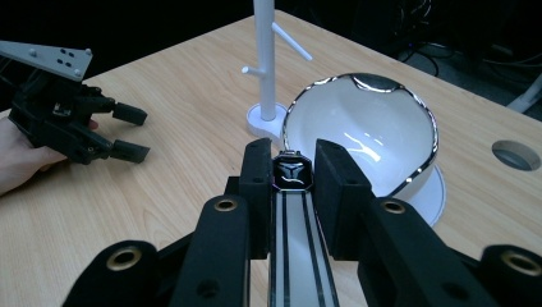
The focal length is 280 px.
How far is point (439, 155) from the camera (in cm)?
33.5
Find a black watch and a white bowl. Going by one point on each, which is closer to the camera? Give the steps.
Black watch: at (290, 174), depth ≈ 11.3 cm
White bowl: at (376, 128), depth ≈ 29.2 cm
Depths: 11.3 < 29.2
Closer: black watch
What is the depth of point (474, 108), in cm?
39.0
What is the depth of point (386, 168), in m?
0.280
